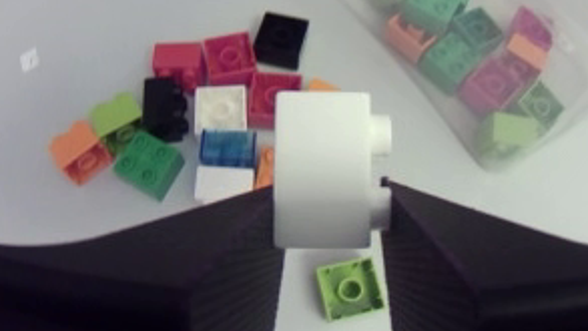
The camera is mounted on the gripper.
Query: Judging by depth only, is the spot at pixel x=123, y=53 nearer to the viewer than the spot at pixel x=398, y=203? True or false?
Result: False
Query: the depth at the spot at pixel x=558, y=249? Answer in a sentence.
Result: The spot at pixel x=558, y=249 sits about 0.051 m away.
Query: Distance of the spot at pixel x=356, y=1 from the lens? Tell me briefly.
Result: 0.314 m or so.
